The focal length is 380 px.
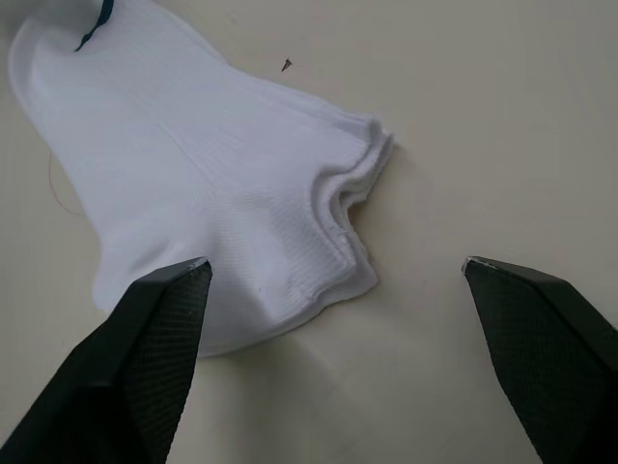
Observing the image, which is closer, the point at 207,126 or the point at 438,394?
the point at 438,394

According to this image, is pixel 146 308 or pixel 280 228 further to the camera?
pixel 280 228

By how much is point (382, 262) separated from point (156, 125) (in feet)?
0.351

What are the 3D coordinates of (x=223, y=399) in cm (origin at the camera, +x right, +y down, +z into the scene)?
(-2.2, 4.4, 10.0)

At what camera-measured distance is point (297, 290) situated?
4.11 inches

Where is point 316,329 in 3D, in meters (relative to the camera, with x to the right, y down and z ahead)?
(0.002, 0.026, 0.103)

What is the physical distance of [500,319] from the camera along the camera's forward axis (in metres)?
0.084

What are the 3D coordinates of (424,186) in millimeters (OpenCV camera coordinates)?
(34, -13, 111)

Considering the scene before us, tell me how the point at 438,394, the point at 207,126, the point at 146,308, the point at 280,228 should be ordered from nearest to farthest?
the point at 146,308 → the point at 438,394 → the point at 280,228 → the point at 207,126

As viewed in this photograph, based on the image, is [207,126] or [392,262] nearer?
[392,262]

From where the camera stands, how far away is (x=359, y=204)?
113 mm

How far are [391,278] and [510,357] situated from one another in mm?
34

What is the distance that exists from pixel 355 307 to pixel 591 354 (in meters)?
0.054

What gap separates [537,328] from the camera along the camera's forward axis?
7.1 cm

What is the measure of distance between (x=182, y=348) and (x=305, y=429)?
3.8cm

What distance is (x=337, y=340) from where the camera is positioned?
0.101 m

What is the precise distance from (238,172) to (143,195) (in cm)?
3.8

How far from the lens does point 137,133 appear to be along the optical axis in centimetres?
15.2

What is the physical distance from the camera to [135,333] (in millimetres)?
62

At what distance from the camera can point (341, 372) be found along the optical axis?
0.098 meters

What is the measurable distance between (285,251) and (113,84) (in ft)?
0.408

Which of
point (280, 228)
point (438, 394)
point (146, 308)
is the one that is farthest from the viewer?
point (280, 228)

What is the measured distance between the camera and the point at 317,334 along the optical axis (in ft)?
0.336
